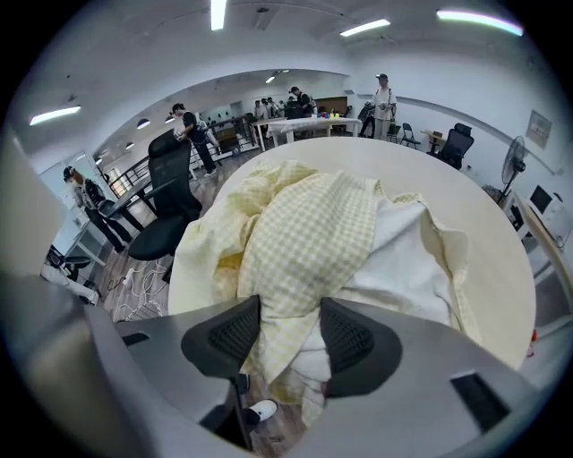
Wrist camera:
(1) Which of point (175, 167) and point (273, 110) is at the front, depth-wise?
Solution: Point (175, 167)
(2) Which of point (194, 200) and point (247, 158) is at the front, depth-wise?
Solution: Point (194, 200)
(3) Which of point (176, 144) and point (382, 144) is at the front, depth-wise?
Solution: Point (382, 144)
